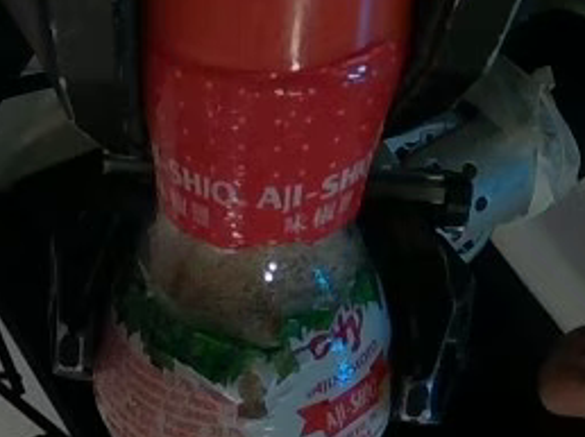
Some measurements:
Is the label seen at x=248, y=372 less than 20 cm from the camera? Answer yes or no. yes
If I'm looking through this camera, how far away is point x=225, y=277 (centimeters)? around 9.9 cm
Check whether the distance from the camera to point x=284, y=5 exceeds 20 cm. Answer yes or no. no
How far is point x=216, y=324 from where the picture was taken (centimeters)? around 10.1 cm
